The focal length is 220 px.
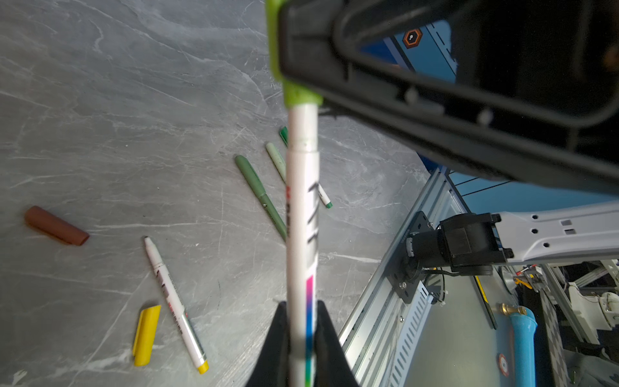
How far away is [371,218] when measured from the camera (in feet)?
1.331

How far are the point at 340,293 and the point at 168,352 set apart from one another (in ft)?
0.706

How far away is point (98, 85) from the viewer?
232mm

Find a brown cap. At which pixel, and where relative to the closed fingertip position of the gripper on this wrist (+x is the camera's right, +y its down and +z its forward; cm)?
[56,225], offset (-19.8, -2.4, 8.2)

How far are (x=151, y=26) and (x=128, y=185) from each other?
0.693ft

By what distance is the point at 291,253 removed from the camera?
0.070 m

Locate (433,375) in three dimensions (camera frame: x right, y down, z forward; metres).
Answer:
(0.224, 0.294, 0.367)

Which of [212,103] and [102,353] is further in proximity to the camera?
[212,103]

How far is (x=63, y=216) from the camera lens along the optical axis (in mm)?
187

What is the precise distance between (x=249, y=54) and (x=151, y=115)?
196 mm

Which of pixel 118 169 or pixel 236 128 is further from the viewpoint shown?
pixel 236 128

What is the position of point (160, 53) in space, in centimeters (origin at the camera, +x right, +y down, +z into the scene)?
(-18.4, -16.6, 28.2)

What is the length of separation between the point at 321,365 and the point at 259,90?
36.0cm

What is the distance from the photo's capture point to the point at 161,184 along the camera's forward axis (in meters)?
0.235

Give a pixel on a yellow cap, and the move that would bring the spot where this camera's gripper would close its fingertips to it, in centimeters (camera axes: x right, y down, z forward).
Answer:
(146,334), offset (-13.2, 6.5, 9.2)

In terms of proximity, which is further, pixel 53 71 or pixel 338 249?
pixel 338 249

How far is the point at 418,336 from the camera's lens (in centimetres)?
37.7

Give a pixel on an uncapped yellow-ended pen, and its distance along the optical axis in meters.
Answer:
[174,302], 0.204 meters

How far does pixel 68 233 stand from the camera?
178 millimetres

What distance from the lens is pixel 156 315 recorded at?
193 mm

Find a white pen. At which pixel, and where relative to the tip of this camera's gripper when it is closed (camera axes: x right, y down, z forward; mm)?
(301,201), offset (1, -48, -29)
